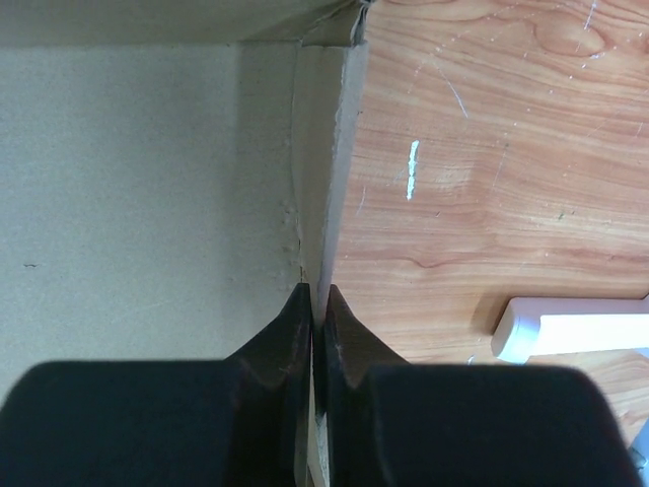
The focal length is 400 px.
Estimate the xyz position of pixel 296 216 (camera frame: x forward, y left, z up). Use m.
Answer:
(0.152, 0.010, 0.009)

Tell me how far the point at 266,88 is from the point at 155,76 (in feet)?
0.111

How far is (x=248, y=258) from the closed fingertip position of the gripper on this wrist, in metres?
0.026

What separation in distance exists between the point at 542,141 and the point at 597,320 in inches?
4.94

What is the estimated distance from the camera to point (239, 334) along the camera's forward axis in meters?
0.167

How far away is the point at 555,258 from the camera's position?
234mm

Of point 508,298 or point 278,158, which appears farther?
point 508,298

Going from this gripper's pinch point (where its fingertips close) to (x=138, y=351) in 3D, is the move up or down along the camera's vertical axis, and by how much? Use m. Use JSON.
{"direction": "down", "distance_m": 0.024}

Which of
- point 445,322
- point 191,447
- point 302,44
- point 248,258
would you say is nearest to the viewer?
point 191,447

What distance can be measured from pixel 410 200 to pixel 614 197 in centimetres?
14.4

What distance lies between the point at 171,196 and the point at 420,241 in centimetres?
11.4

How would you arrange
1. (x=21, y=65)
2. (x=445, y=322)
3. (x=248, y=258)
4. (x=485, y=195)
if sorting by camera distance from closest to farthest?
(x=21, y=65) < (x=248, y=258) < (x=485, y=195) < (x=445, y=322)

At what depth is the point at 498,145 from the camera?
18.1cm

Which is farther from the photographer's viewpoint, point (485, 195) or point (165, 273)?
point (485, 195)

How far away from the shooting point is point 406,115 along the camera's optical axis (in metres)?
0.157

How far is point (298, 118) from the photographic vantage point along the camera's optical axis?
134mm

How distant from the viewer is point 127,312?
14.6 centimetres

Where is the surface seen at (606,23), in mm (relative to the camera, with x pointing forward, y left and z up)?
(174, -127, 97)

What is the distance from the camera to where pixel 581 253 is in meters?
0.242

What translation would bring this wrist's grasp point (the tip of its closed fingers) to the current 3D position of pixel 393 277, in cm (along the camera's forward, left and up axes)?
(4.4, -4.2, 0.2)

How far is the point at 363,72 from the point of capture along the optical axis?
13.9 centimetres

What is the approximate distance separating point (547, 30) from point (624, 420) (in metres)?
0.402

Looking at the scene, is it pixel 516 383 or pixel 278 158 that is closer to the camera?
pixel 516 383

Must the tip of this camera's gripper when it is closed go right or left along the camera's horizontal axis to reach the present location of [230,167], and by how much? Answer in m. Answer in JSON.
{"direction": "left", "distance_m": 0.025}

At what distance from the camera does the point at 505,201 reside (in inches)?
7.81

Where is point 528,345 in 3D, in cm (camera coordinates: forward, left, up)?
(21.8, -11.5, -5.8)

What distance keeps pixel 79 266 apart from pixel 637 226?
31.0 centimetres
